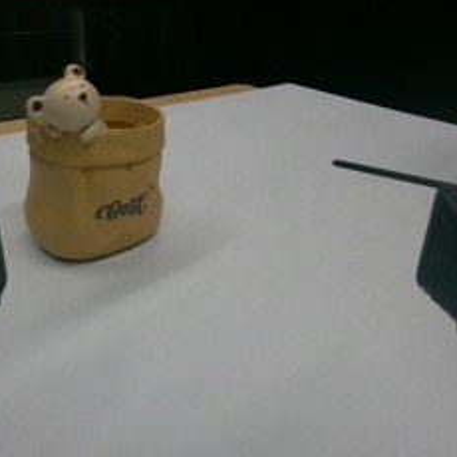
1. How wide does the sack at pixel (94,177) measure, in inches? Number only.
2.8
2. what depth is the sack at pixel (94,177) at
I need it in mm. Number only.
225
